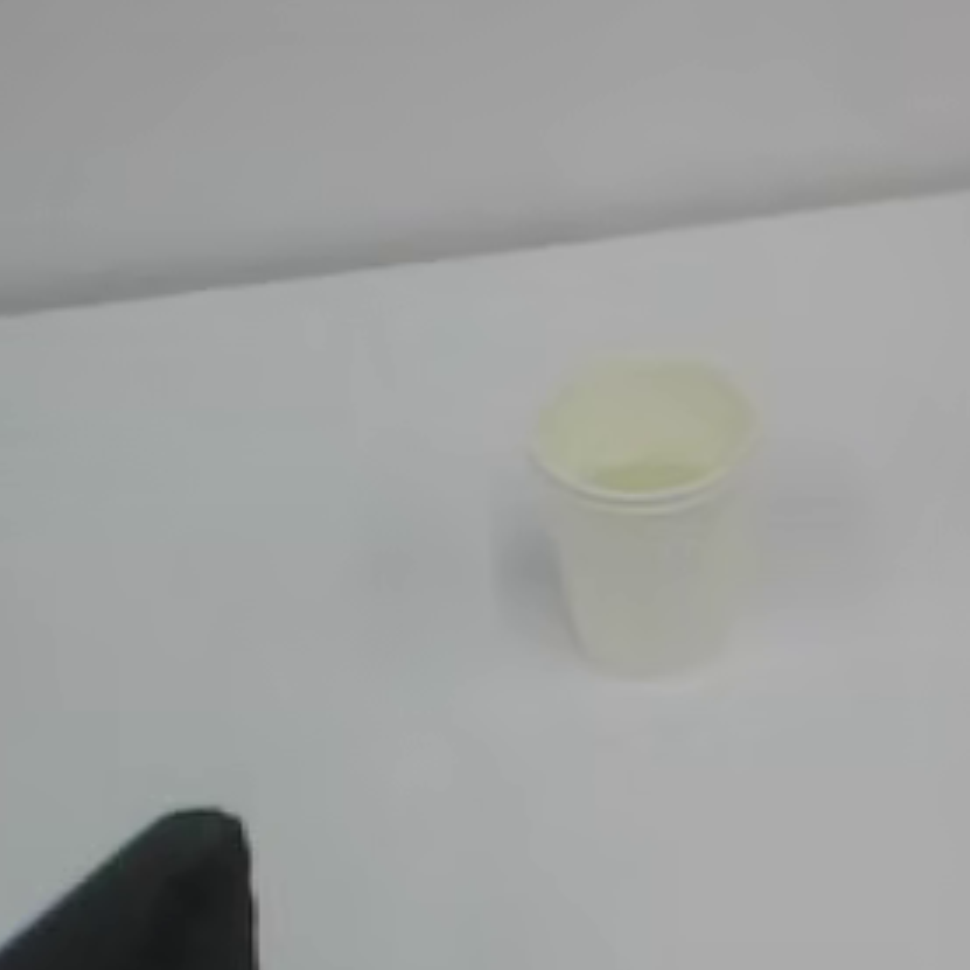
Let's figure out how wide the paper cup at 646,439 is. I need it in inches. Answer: Looks like 2.2 in.
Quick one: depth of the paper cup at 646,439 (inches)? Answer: Approximately 21.5 in.
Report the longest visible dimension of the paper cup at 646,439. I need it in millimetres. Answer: around 101 mm
